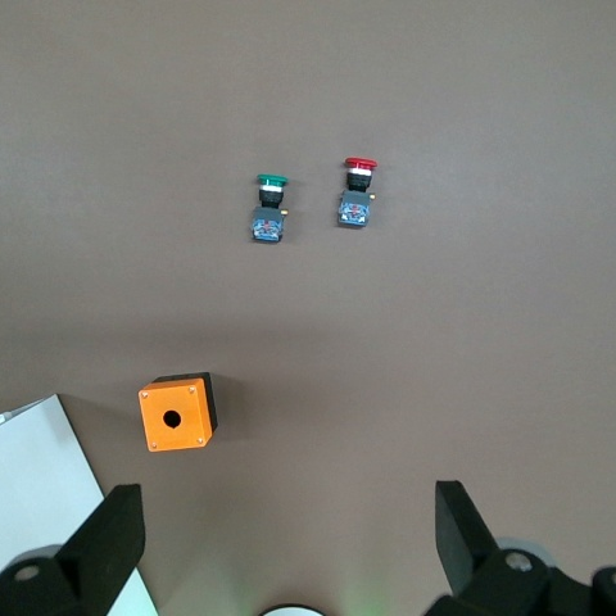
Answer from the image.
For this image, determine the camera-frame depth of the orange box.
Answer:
0.600 m
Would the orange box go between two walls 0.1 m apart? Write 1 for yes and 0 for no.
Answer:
1
